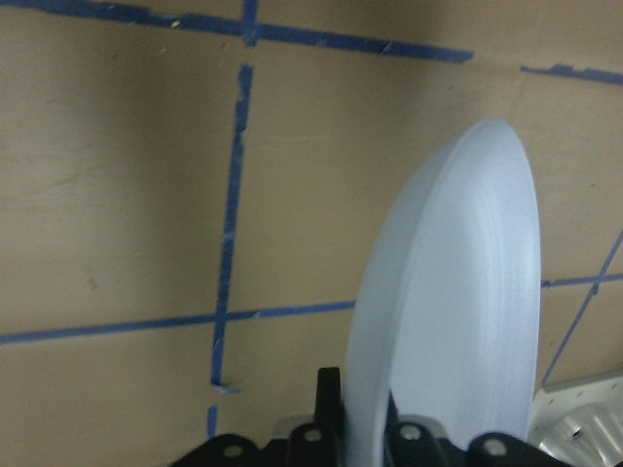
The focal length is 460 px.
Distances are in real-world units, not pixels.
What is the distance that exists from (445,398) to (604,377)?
634 millimetres

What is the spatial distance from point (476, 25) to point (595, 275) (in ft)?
1.33

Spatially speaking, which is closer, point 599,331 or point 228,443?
point 228,443

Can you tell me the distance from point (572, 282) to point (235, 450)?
59.1 centimetres

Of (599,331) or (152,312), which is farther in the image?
(599,331)

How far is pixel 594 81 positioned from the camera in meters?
0.43

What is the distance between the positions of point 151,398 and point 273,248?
0.20 meters

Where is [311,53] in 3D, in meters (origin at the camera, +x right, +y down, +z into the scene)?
(-0.005, -0.130, 0.329)

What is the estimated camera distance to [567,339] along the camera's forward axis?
64.3cm

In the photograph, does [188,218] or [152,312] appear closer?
[188,218]

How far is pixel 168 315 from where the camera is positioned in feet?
1.33

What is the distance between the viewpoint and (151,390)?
17.47 inches

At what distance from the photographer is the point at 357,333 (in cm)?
14.3

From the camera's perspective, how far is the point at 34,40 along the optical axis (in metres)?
0.27

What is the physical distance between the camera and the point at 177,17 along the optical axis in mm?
288

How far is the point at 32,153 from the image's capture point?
0.30m

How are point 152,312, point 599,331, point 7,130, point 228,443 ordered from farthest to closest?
point 599,331 > point 152,312 > point 7,130 > point 228,443

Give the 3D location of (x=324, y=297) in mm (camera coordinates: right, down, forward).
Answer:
(5, 65, 458)

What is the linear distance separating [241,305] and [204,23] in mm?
244

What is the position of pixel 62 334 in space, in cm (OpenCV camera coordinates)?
(-21.4, 8.5, 37.9)

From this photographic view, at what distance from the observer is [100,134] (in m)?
0.31

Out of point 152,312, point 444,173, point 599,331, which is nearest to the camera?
point 444,173

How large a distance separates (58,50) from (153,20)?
5.9cm
